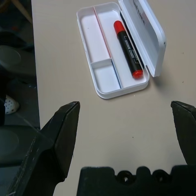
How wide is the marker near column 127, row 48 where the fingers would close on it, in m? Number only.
0.017

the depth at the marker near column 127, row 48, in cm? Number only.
26.9

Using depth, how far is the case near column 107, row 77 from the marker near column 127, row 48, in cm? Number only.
6.0

